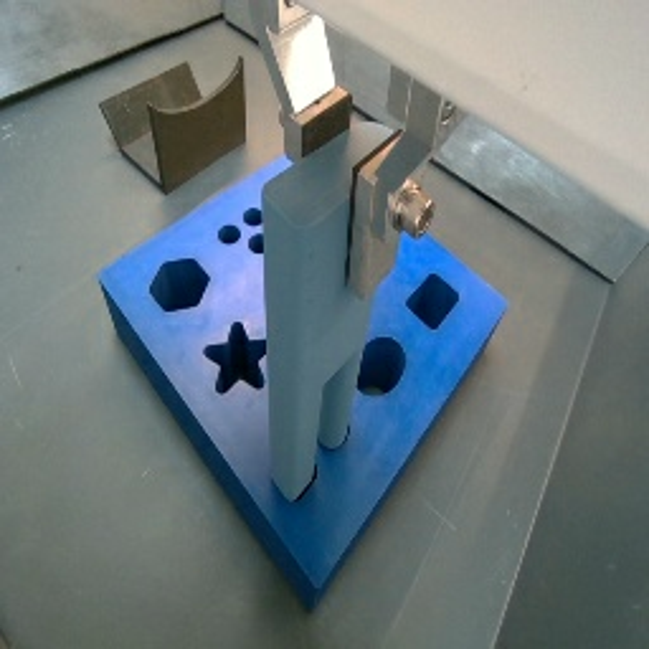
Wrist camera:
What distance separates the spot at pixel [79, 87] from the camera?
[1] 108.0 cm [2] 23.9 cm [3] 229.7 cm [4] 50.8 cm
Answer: [4] 50.8 cm
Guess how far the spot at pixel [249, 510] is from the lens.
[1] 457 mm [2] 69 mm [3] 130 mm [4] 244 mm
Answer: [4] 244 mm
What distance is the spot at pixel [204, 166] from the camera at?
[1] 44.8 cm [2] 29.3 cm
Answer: [1] 44.8 cm
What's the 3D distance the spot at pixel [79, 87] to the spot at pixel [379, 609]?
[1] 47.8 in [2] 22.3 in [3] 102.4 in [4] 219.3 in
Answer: [2] 22.3 in
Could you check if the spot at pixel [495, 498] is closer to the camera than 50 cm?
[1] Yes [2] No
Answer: [1] Yes
